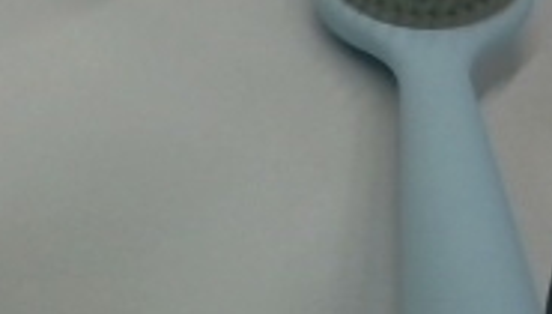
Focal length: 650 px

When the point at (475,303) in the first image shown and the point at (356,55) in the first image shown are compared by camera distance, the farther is the point at (356,55) in the first image shown.
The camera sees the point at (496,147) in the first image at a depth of 8.5 inches.
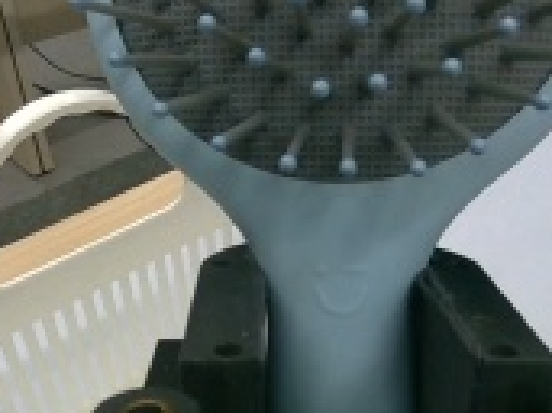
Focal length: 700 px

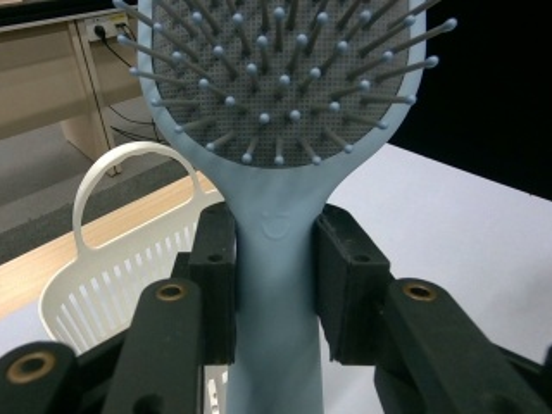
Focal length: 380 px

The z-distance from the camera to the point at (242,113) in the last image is 3.4 inches.
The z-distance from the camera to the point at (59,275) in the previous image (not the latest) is 9.8 inches.
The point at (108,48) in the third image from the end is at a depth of 8.9 inches.
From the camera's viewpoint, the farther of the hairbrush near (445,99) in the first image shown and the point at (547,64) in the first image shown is the point at (547,64) in the first image shown.
